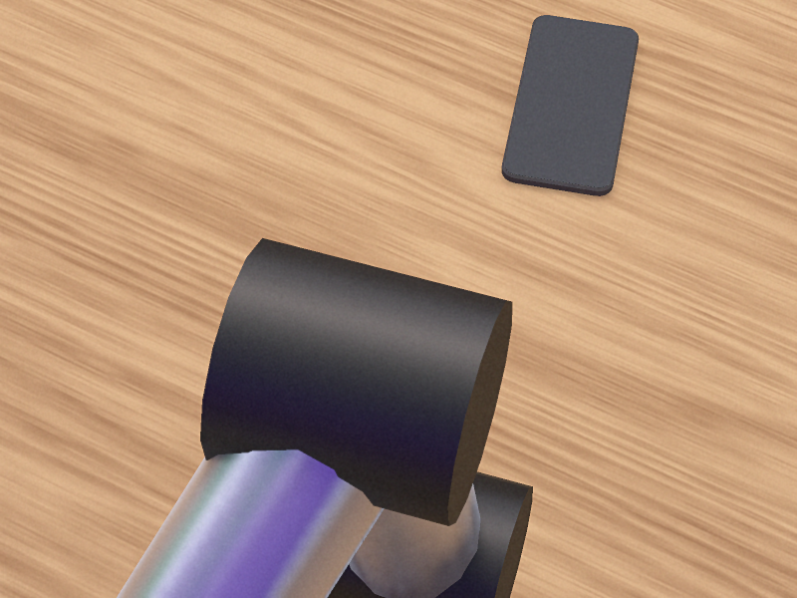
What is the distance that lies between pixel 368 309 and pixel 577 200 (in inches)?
28.14

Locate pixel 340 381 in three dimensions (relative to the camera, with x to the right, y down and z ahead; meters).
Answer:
(-0.022, 0.032, 0.908)

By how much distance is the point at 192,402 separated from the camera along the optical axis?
1.504 meters

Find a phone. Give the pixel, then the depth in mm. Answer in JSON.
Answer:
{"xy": [571, 106], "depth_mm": 1661}

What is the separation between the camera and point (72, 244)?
5.190ft

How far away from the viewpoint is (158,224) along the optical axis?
1595 mm

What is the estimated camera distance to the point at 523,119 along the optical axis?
1.652 meters

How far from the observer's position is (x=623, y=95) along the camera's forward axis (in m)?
1.669

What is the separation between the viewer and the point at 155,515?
145.1 centimetres

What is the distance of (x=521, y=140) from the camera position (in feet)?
5.380

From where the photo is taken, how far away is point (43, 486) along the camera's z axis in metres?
1.462

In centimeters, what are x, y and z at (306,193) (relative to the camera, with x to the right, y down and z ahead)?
(-6.3, -7.2, 161.5)

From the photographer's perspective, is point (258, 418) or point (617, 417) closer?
point (258, 418)

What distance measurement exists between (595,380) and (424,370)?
629 mm

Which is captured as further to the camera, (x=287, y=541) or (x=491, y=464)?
(x=491, y=464)

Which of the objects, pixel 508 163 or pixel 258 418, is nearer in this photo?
pixel 258 418

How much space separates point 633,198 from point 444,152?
0.441 feet

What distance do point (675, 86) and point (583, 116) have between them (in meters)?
0.079
